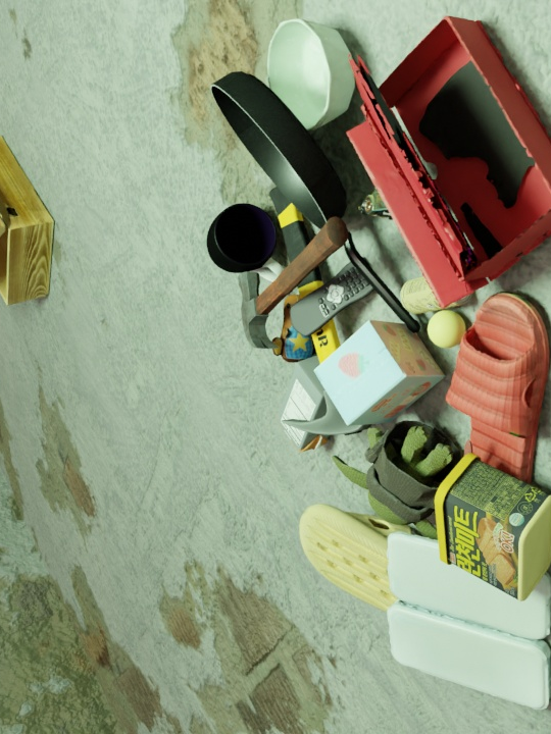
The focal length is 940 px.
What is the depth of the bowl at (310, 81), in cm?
101.9
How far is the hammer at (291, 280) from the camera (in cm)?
108.0
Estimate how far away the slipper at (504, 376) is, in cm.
95.7
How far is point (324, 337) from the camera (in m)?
1.137
